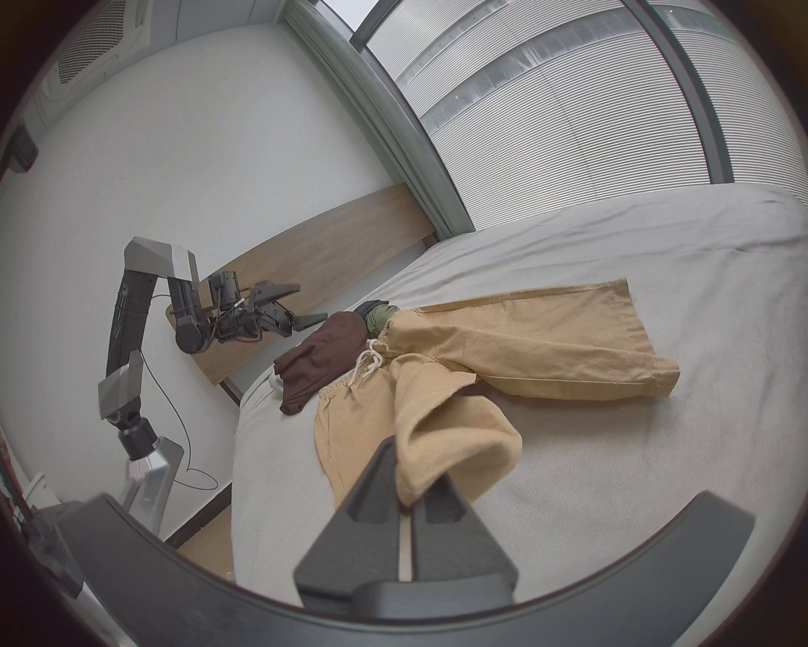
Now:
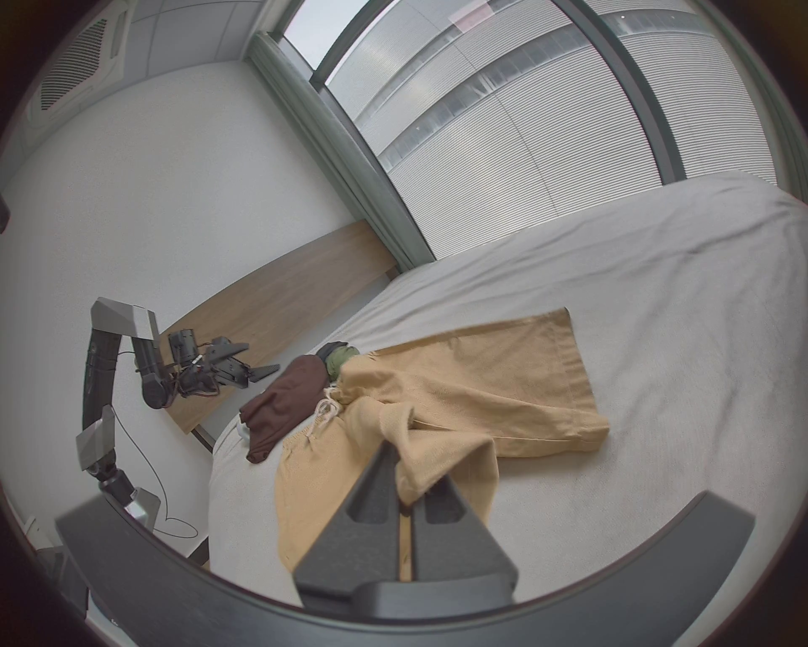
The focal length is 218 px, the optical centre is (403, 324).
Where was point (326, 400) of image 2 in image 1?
[369, 351]
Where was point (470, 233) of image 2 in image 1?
[514, 205]
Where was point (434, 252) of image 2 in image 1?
[474, 223]
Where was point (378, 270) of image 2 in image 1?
[415, 236]
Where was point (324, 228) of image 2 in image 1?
[364, 188]
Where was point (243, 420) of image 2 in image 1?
[277, 371]
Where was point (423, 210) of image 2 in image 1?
[466, 178]
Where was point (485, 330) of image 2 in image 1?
[543, 294]
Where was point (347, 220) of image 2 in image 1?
[386, 183]
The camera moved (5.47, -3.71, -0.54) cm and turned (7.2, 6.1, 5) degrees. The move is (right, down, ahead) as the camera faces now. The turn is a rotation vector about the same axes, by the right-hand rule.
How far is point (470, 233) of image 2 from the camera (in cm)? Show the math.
In image 1: (514, 205)
Lens distortion: too large to triangulate
Depth ≈ 118.4 cm
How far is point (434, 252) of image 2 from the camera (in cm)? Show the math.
In image 1: (474, 223)
Lens distortion: too large to triangulate
Depth ≈ 139.2 cm
